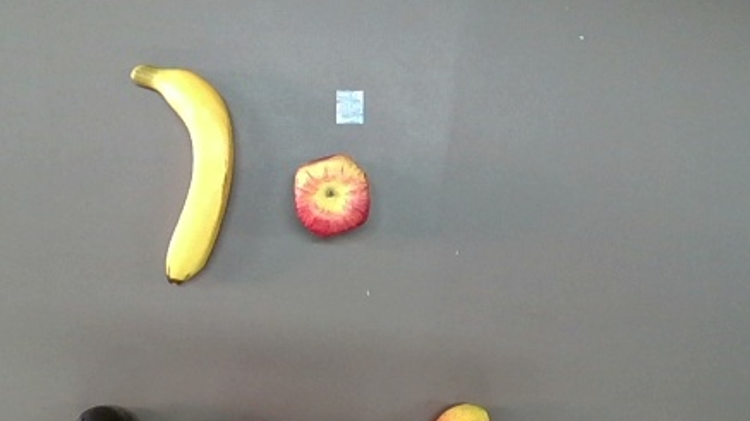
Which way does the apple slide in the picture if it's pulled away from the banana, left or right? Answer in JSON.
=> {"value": "right"}
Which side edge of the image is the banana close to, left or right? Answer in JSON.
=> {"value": "left"}
